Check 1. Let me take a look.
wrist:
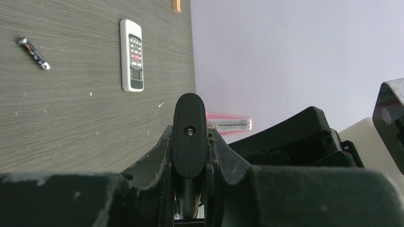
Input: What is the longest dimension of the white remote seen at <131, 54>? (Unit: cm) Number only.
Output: 13.4
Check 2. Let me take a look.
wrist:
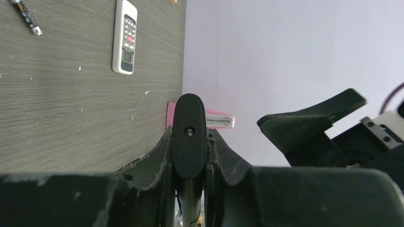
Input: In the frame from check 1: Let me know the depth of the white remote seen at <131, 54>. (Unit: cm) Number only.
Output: 43.8
